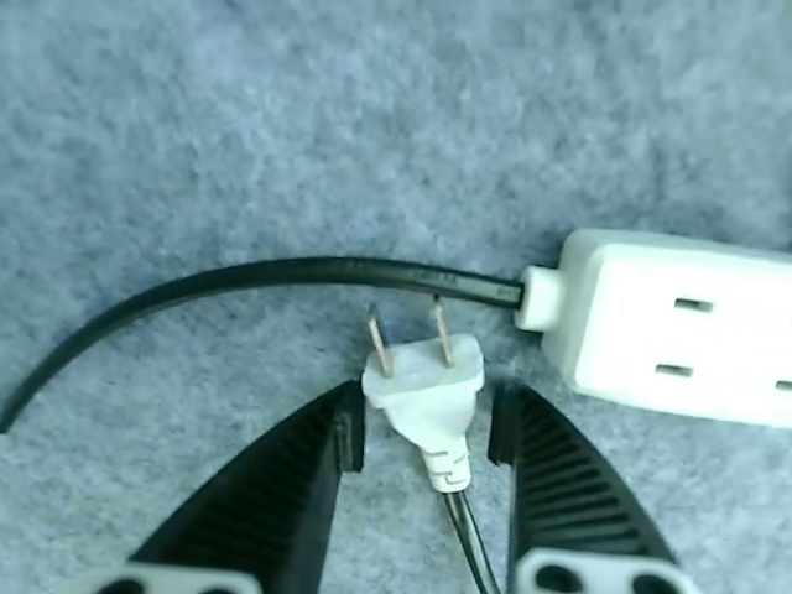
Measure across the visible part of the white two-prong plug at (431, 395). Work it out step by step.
True span ~ 2.2 cm
Edges: (361, 386), (475, 401)
Span in the image = sqrt((475 - 361)**2 + (401 - 386)**2) = 115 px
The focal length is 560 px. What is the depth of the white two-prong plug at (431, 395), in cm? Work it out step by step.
Distance from the camera = focal length * true span / span in the image = 560 * 2.2 / 115 = 10.7 cm
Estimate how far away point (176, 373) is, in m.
0.124
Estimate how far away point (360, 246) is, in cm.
11.0
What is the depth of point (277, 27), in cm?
9.4
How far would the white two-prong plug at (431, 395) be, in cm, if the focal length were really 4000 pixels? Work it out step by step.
Distance from the camera = focal length * true span / span in the image = 4000 * 2.2 / 115 = 76.5 cm
